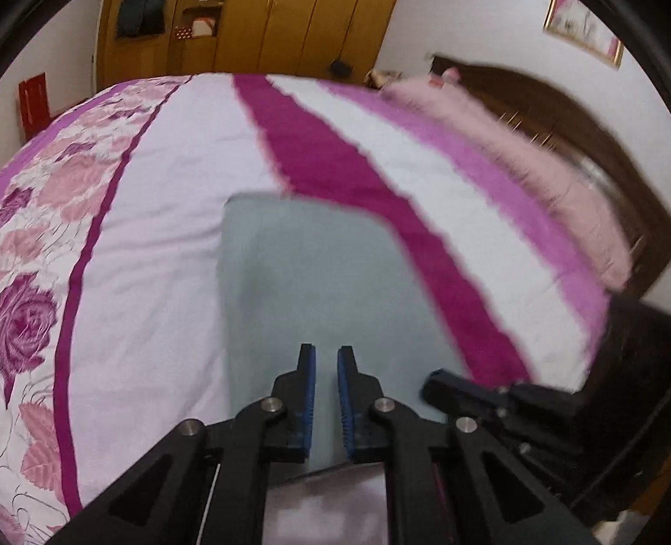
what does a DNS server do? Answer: Translates domain names to IP addresses
Is the spot at pixel (461, 331) in excess of 41 cm from the lens? Reply YES or NO. Answer: NO
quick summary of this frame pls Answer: A black gripper faces a pale grey-green panel in front of a bed with a striped and floral cover, with wooden cupboards behind.
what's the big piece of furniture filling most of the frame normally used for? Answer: Sleeping or resting
Give the depth of the bed cover near (169, 214) relative to the camera. Round it. Answer: 22 cm
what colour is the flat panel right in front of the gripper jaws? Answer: It's a pale grey-green.
How far does the camera sit from the spot near (499, 131)? Round it. Answer: 89 cm
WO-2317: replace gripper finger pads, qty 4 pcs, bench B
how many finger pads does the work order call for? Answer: 4 pcs
Find the depth of the spot near (308, 283). Round it. Answer: 16 cm
